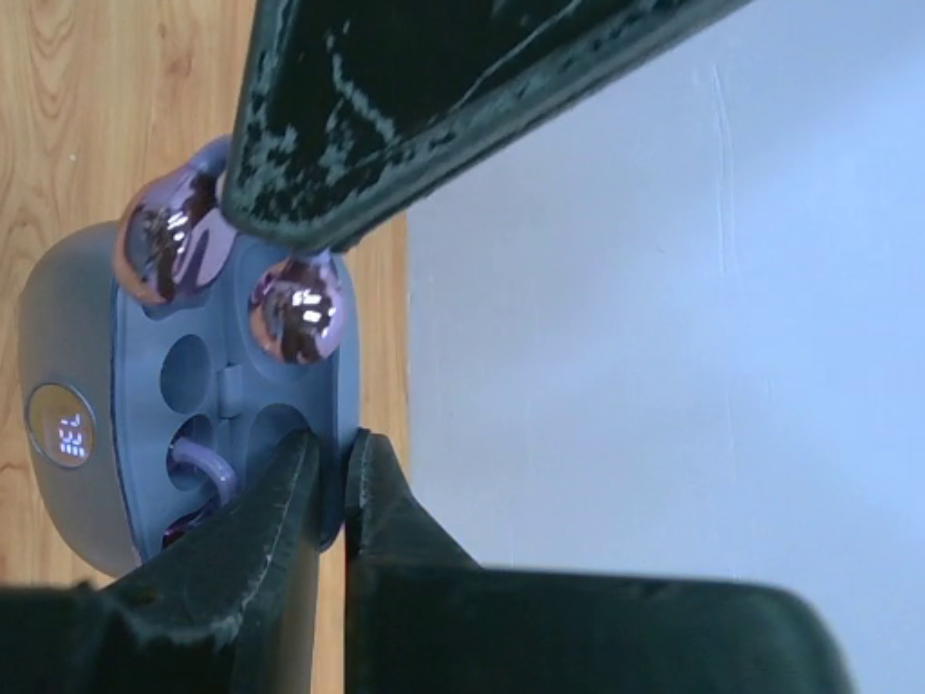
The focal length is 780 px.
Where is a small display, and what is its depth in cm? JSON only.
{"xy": [62, 432], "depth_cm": 12.8}
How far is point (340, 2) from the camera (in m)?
0.080
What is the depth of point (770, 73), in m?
0.485
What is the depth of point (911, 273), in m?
0.436
